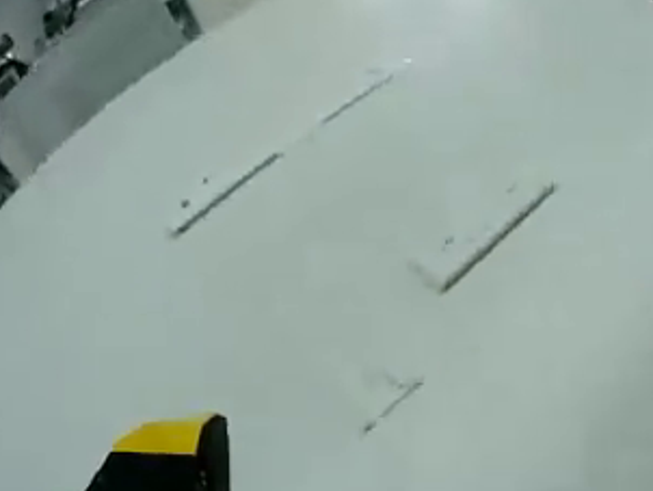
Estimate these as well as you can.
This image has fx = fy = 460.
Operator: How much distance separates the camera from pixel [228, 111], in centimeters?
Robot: 55.2 centimeters
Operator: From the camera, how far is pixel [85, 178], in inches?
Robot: 25.0 inches
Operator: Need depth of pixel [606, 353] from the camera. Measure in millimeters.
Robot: 191 millimeters
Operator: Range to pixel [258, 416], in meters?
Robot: 0.258 meters
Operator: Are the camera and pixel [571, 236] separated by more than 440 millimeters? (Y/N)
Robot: N
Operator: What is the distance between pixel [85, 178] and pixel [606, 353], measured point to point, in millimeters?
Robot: 699 millimeters
